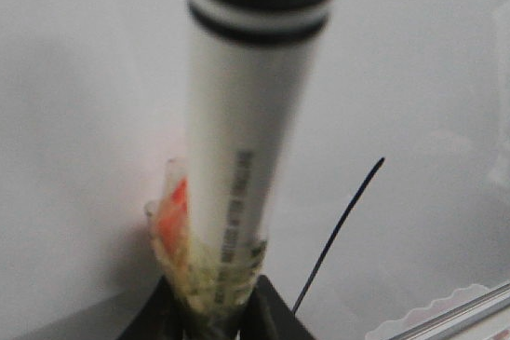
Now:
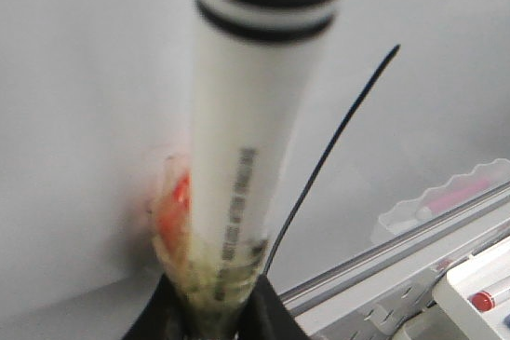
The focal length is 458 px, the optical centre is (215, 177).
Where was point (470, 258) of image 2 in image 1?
out of view
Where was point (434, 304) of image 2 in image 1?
out of view
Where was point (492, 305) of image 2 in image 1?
out of view
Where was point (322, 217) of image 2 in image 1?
[319, 308]
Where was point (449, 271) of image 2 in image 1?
out of view
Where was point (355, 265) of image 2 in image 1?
out of view
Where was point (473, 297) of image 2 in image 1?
out of view
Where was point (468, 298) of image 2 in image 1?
out of view
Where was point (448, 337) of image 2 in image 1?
out of view
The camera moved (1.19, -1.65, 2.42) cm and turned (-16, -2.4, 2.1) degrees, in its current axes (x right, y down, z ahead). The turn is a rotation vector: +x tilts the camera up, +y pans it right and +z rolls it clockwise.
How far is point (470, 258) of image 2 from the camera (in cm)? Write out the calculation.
In image 1: out of view, so can't triangulate
Depth by eye: about 39.2 cm
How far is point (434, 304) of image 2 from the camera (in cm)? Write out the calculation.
In image 1: out of view, so can't triangulate
Depth by eye: about 45.8 cm
